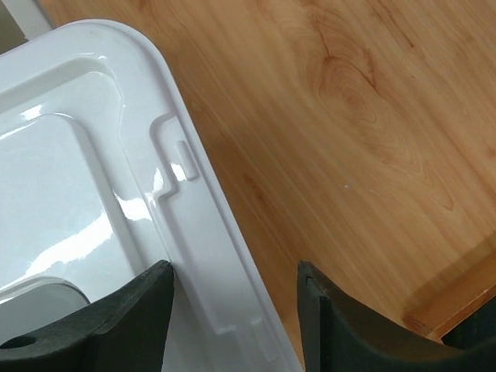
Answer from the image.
distance, fingertips to the bin lid at (40, 184): 8 centimeters
